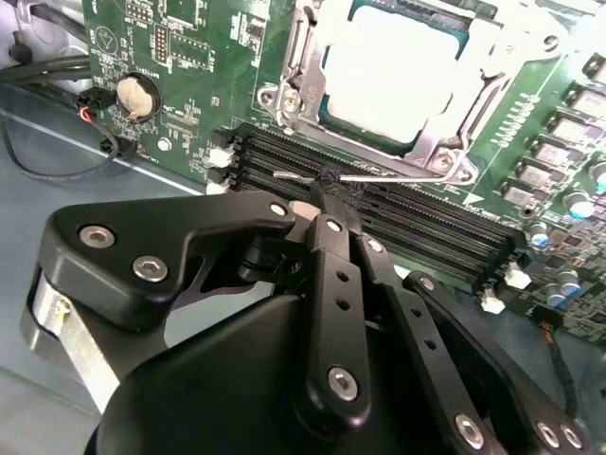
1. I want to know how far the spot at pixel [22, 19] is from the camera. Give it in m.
Its depth is about 0.197 m.
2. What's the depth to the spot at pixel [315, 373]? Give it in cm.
Close to 6.1 cm.
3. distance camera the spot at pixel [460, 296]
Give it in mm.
I'd estimate 197 mm.
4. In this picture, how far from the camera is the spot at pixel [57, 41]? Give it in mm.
Somewhere near 208 mm.
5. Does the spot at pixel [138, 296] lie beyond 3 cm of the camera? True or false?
true
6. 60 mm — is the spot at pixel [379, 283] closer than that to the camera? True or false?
false
